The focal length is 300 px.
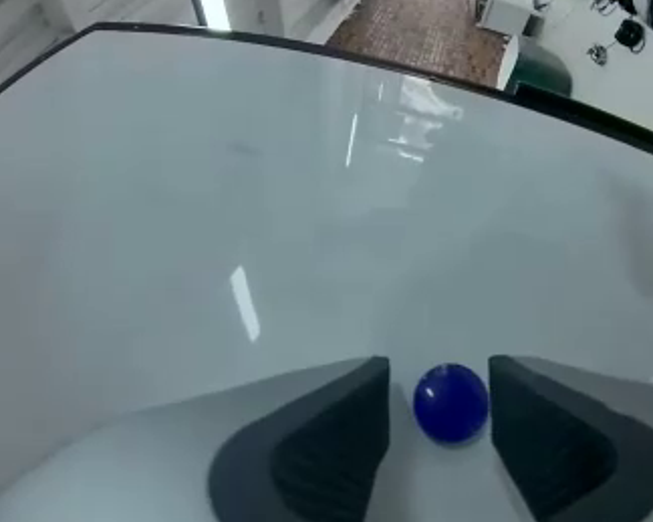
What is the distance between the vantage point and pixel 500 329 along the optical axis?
0.129m

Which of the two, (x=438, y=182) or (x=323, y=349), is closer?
(x=323, y=349)

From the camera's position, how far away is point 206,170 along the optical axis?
0.709ft

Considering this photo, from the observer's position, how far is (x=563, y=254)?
16.1cm

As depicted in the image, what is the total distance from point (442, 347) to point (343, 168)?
0.364 ft

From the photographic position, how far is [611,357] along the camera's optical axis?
11.1 centimetres

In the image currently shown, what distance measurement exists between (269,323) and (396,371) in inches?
2.41

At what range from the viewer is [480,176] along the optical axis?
0.188 m

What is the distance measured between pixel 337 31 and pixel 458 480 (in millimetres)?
4773

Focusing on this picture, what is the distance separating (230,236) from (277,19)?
12.388 feet

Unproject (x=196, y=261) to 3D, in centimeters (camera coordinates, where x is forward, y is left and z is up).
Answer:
(17.4, 7.1, -0.1)

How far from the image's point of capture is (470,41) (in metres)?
3.347

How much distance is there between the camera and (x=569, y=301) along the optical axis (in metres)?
0.125

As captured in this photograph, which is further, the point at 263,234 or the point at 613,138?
the point at 613,138

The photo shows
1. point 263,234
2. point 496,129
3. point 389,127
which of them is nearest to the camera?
point 263,234

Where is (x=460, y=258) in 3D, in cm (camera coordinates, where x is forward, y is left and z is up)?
(14.2, -6.5, 0.0)

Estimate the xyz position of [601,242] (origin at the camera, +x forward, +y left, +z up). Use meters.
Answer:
(0.161, -0.195, 0.005)

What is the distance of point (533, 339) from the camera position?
0.124 metres

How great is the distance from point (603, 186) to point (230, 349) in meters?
0.301

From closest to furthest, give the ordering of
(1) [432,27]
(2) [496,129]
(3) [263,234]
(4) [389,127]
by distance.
(3) [263,234] → (4) [389,127] → (2) [496,129] → (1) [432,27]

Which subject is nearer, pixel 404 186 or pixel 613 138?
pixel 404 186

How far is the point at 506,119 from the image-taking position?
227 mm
